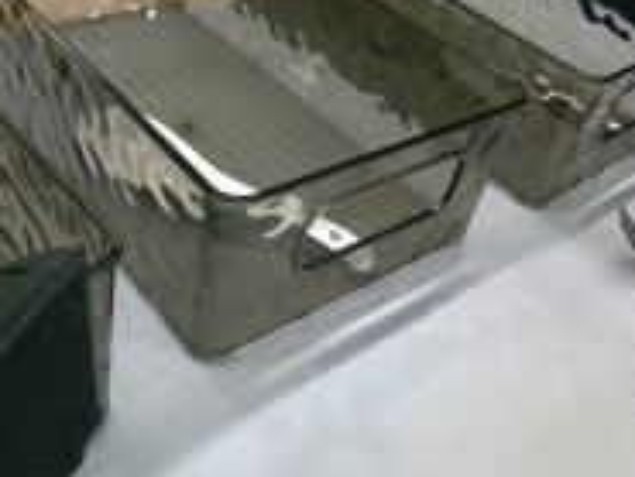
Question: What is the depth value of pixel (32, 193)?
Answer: 22.9 cm

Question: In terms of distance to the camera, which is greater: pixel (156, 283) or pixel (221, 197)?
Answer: pixel (156, 283)

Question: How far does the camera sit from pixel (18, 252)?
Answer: 26.2 cm

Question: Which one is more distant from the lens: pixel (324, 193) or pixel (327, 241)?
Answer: pixel (327, 241)

